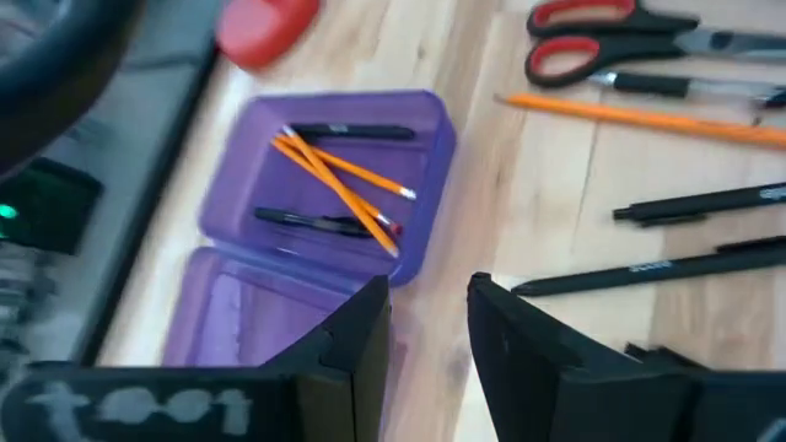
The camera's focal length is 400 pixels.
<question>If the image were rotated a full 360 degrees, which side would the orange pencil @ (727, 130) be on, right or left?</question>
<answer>Right</answer>
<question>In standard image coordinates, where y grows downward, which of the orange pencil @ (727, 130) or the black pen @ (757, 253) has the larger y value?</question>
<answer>The black pen</answer>
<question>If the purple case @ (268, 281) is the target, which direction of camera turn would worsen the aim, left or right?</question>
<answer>Right</answer>
